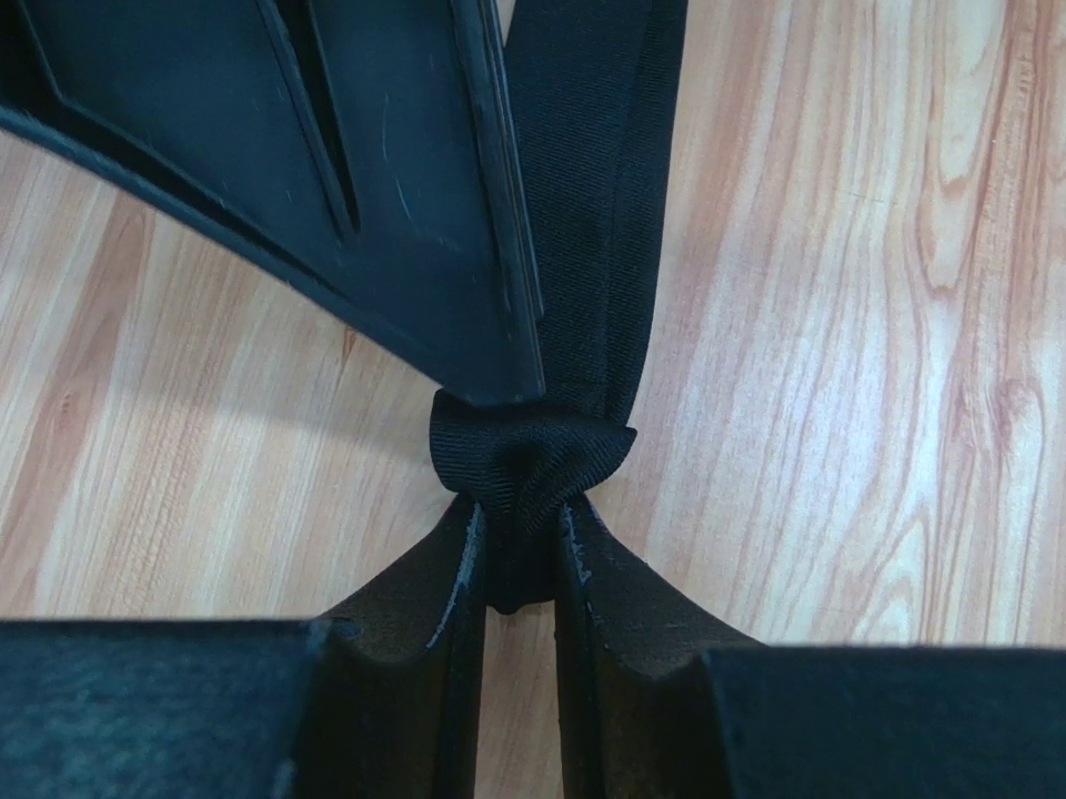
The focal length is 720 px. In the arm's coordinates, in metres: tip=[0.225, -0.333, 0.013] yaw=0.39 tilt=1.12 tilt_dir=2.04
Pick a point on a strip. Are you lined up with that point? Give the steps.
Strip: at (604, 183)
Where the gripper would land if lowered vertically: (524, 498)
Offset right in the picture: about 0.018 m
Offset up in the picture: about 0.070 m
Picture right, in the arm's axes = (cos(yaw), sin(yaw)) = (cos(0.39), sin(0.39)) = (0.925, 0.380)
Picture up, in the arm's axes = (-sin(yaw), cos(yaw)) = (-0.380, 0.925)
Move = offset right * picture right + offset up * picture up = 0.018 * (0.925, 0.380) + 0.070 * (-0.380, 0.925) = (-0.010, 0.072) m
New position = tip + move = (0.225, -0.333) + (-0.010, 0.072) = (0.215, -0.261) m
Length of the move = sqrt((-0.010)^2 + 0.072^2) = 0.073 m
Lined up (within 0.02 m)? 0.073 >= 0.02, so no
